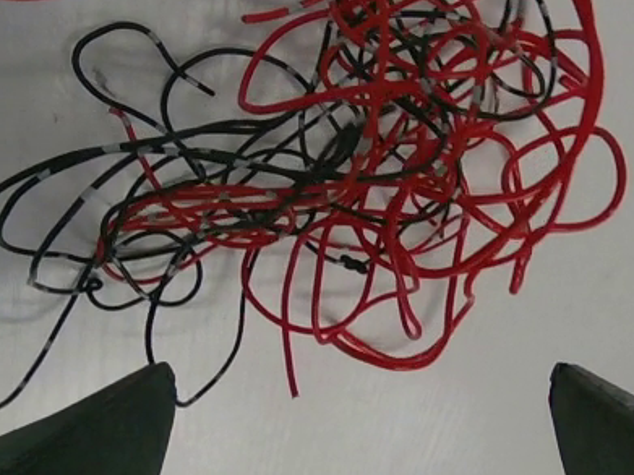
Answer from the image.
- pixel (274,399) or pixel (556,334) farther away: Pixel (556,334).
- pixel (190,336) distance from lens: 0.19 metres.
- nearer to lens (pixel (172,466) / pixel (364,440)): Pixel (172,466).
